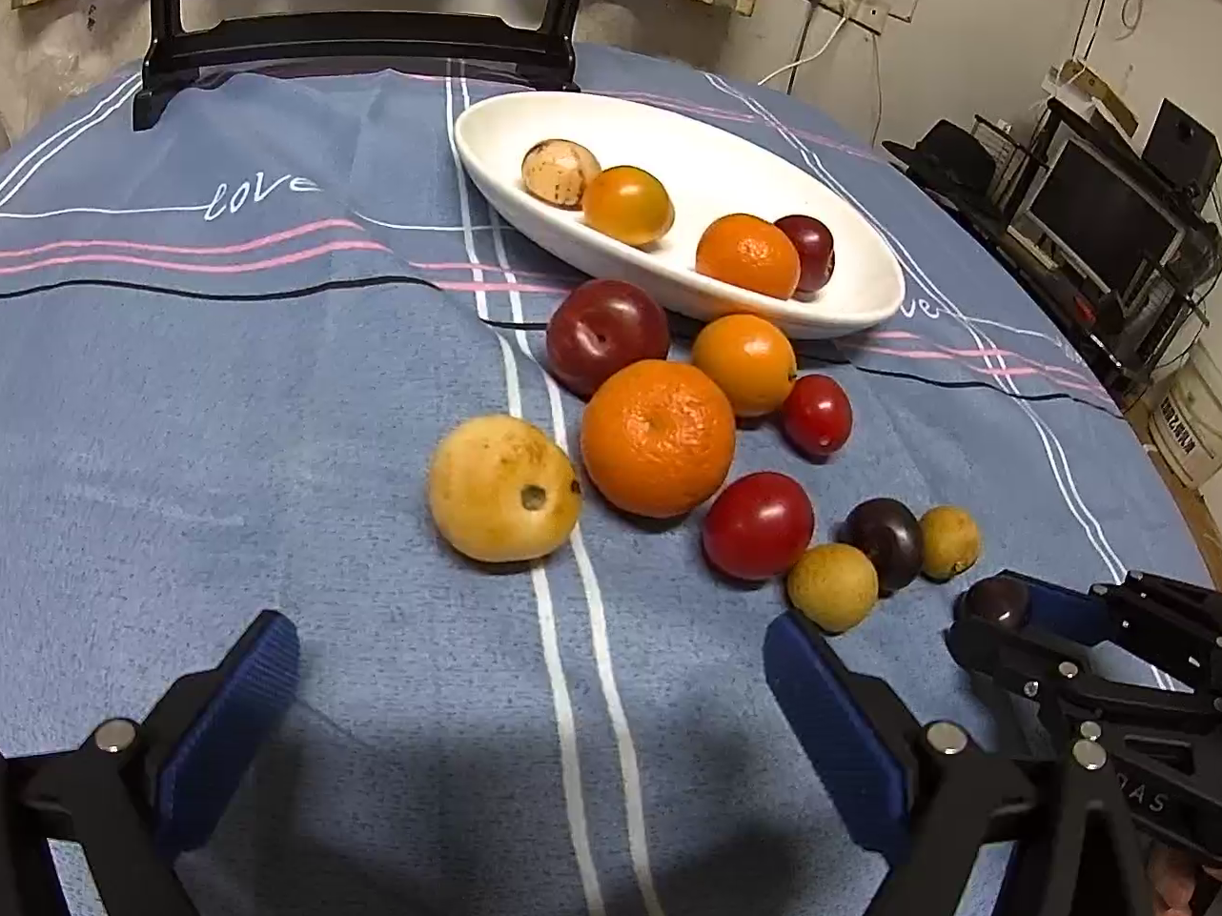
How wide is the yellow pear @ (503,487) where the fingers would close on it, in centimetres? about 3.7 centimetres
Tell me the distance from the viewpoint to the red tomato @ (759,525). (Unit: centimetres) about 14.8 centimetres
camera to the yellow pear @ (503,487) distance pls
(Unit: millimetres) about 135 millimetres
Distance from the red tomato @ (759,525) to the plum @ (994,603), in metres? about 0.102 metres
